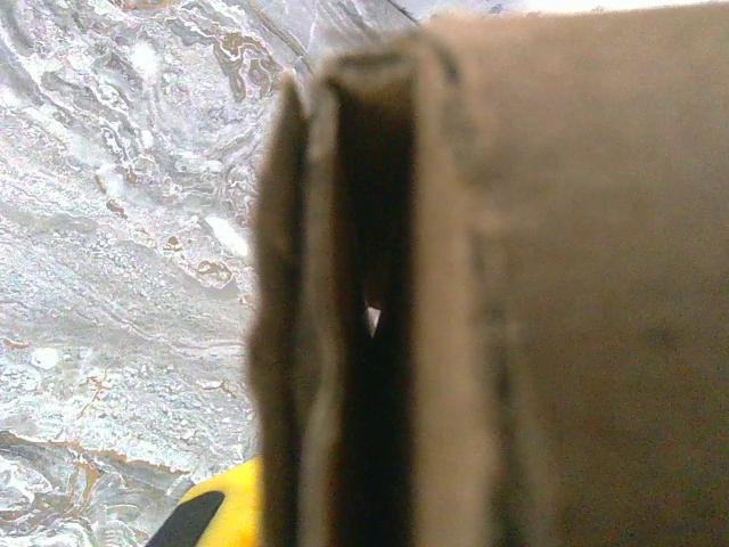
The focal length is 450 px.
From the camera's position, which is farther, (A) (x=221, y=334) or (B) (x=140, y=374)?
(A) (x=221, y=334)

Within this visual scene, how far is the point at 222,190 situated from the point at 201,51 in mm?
89

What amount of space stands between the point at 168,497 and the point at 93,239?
144 mm

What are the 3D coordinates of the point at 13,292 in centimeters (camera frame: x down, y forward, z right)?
(0.8, 20.8, -16.8)

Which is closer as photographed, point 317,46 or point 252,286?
point 252,286

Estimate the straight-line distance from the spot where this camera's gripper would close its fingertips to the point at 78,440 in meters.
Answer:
0.197

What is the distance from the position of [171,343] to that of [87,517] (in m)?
0.091

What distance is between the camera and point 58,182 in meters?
0.224

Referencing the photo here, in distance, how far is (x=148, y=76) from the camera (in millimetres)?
257

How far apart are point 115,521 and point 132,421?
0.049 m

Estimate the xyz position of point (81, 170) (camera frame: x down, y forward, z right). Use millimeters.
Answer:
(-54, 231, -150)

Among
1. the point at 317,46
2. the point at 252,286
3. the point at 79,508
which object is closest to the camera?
the point at 79,508

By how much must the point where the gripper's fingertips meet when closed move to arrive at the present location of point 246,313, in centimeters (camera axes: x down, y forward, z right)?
(-1.0, 18.8, -7.9)

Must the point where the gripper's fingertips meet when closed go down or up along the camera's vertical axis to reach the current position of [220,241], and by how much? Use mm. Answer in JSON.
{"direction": "up", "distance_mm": 55}

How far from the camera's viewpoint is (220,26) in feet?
0.949

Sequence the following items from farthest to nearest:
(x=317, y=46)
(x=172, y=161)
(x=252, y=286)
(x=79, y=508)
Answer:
(x=317, y=46), (x=252, y=286), (x=172, y=161), (x=79, y=508)

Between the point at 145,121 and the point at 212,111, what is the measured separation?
4.3 centimetres

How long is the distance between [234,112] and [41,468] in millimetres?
223

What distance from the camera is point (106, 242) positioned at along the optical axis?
0.771 feet

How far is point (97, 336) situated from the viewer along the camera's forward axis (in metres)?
0.228

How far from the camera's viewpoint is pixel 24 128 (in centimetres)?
21.7

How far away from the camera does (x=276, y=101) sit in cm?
31.1

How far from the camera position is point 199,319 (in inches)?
10.33

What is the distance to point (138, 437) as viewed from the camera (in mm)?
235

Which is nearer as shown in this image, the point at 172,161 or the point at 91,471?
the point at 91,471

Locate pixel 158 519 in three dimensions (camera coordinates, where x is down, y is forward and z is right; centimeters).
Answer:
(13.1, 23.7, -11.3)
